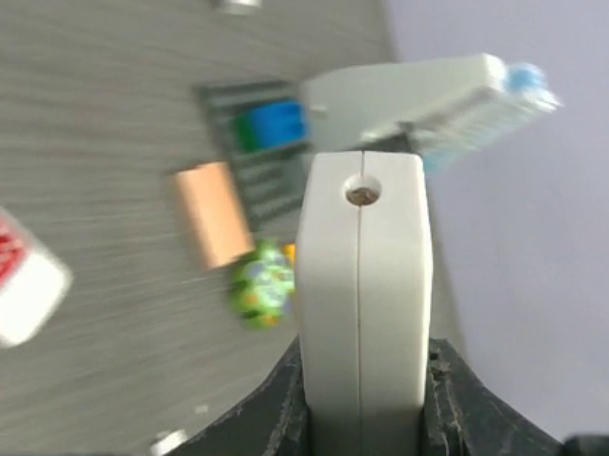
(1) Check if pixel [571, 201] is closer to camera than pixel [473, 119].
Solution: no
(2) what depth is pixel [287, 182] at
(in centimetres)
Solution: It's roughly 59.2cm from the lens.
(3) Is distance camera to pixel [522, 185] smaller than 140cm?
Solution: yes
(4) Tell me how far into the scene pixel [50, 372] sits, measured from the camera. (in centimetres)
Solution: 37.1cm.
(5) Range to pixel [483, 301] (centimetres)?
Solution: 90.0cm.
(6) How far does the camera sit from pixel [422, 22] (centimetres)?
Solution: 94.2cm or so.
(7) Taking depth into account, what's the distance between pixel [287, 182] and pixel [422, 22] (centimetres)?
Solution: 48.0cm
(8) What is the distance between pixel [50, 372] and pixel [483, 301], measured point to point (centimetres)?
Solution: Somewhere around 66.8cm.
